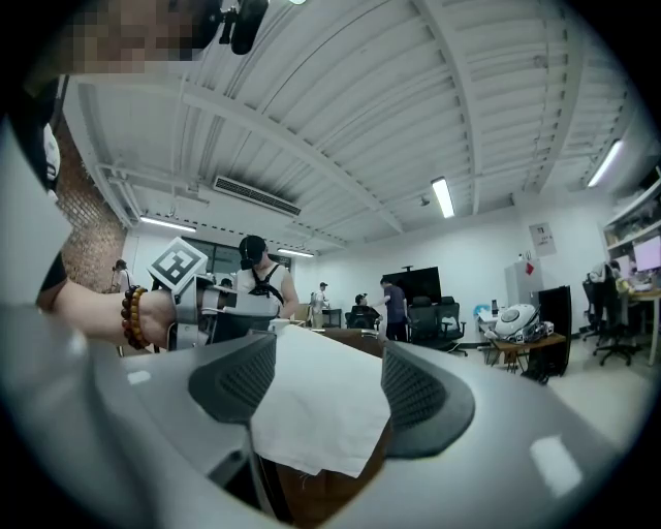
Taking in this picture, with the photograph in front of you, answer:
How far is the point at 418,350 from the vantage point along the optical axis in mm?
67

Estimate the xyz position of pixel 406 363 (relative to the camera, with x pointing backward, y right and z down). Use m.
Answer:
(-0.062, 0.038, 0.052)

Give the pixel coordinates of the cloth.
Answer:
(316, 404)

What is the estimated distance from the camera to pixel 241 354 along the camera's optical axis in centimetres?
6.0

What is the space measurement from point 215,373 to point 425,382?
84 mm

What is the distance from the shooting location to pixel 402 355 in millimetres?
67

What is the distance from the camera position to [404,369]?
6.3 cm

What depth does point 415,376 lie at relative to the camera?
0.054 metres

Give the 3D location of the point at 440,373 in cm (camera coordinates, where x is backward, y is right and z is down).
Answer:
(-4.5, 4.5, 4.7)

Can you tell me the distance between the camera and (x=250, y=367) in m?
0.062

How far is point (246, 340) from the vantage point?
7.5 cm

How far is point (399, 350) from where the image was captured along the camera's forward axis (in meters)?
0.072
